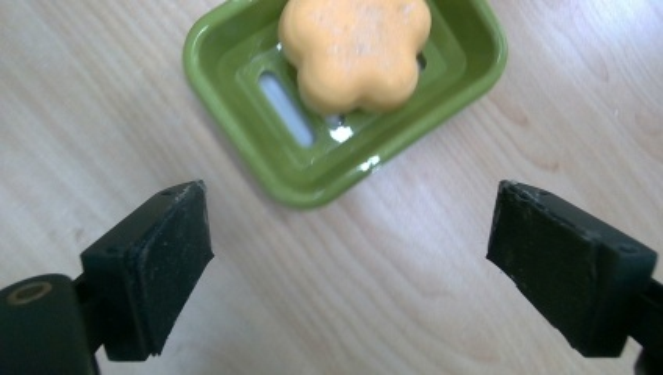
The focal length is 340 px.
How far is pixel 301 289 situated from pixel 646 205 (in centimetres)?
20.4

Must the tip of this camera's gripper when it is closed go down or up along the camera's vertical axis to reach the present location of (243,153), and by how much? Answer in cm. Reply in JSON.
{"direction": "up", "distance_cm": 2.0}

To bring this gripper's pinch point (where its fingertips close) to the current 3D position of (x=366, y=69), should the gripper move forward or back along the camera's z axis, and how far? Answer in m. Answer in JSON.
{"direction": "forward", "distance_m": 0.019}

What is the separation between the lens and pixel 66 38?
163mm

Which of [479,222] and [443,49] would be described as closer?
[443,49]

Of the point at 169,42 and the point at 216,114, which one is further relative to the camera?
the point at 169,42

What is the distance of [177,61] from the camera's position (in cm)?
16.8

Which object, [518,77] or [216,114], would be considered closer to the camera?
[216,114]

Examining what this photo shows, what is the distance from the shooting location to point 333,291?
0.598 feet

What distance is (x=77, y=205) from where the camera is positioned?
16.6cm

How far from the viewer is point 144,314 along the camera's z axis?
0.06 metres

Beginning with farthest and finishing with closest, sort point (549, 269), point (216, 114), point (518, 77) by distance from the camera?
point (518, 77) > point (216, 114) > point (549, 269)

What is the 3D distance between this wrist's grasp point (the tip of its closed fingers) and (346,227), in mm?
72

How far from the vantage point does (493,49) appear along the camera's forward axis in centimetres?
14.5

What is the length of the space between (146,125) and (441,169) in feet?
0.51

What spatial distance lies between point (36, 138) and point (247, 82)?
0.11 metres

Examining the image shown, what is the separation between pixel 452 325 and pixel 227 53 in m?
0.18

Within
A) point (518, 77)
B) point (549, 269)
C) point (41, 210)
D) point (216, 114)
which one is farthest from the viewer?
point (518, 77)

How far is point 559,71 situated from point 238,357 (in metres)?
0.24

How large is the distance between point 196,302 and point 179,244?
115 mm

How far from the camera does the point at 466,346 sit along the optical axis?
0.19 m

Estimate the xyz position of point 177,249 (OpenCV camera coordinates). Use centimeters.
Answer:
(-3.4, 1.4, 7.5)

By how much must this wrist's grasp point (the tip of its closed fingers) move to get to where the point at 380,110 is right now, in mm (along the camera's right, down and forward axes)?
(13, -40, 36)

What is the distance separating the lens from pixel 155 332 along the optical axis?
0.06 meters

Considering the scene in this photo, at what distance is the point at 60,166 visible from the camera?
0.538 ft

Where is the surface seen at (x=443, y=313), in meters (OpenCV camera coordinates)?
(0.062, 0.070, 0.188)

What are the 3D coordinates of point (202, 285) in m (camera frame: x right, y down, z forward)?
(-0.066, 0.051, 0.175)
